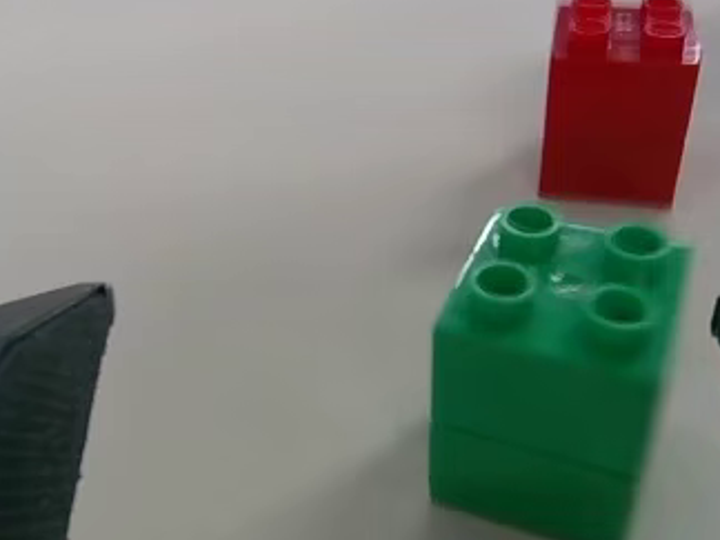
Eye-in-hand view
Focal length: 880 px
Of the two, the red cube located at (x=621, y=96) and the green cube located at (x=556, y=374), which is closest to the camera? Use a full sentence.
Depth-wise, of the red cube located at (x=621, y=96) and the green cube located at (x=556, y=374), the nearer is the green cube.
